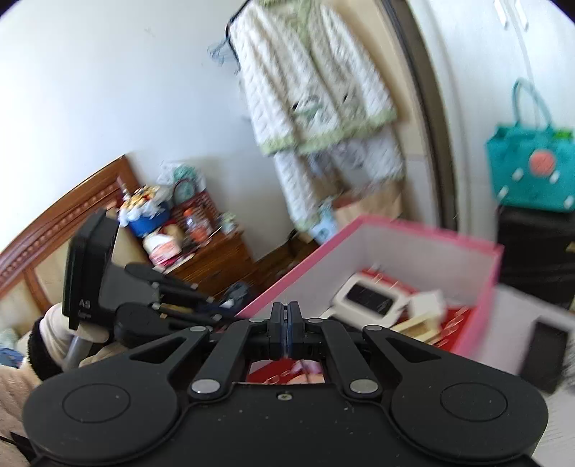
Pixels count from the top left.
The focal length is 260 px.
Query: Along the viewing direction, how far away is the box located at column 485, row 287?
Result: Close to 7.4 inches.
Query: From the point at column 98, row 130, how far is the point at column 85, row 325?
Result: It comes to 52.4 inches.
